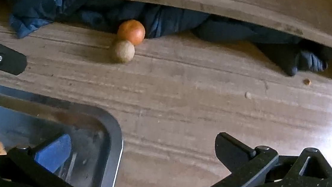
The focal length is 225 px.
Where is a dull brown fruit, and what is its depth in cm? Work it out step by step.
Location: (123, 51)
Opposite edges: (124, 40), (124, 63)
Span in pixels = 63 − 40 = 23 px
Actual span ≈ 2.4 cm
Depth = focal length × actual span / span in pixels = 225 × 2.4 / 23 = 23.5 cm
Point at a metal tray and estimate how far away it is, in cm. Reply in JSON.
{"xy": [115, 138], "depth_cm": 19.0}
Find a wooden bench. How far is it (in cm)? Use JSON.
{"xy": [200, 102], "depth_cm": 22.2}
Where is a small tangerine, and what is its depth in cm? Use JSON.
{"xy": [131, 31], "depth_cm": 24.8}
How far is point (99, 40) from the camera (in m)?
0.272
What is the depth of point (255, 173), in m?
0.067
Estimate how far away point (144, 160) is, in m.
0.193
